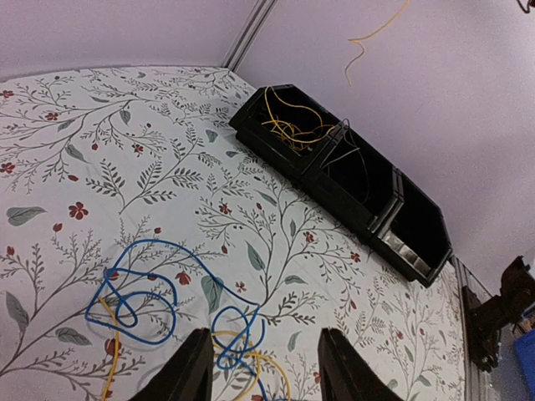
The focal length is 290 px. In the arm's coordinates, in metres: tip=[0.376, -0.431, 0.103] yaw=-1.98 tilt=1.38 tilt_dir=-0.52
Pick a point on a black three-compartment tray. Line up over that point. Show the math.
Black three-compartment tray: pixel (359, 187)
Where the gripper would land: (185, 387)
Gap right in the image ≈ 0.239 m
Gap up in the image ≈ 0.352 m
Image right, in the arm's axes = (cos(yaw), sin(yaw)) = (cos(-1.98), sin(-1.98)) = (-0.398, -0.917)
Image up, in the arm's axes = (-sin(yaw), cos(yaw)) = (0.917, -0.398)
Move = gap right × image right + gap up × image up = 0.239 × (-0.398, -0.917) + 0.352 × (0.917, -0.398) = (0.228, -0.359) m
Target = tip + move = (0.376, -0.431) + (0.228, -0.359) = (0.604, -0.790) m
Length of the move = √(0.228² + (-0.359)²) = 0.425 m
Lined up before moving (within 0.02 m)? 0.425 ≥ 0.02, so no
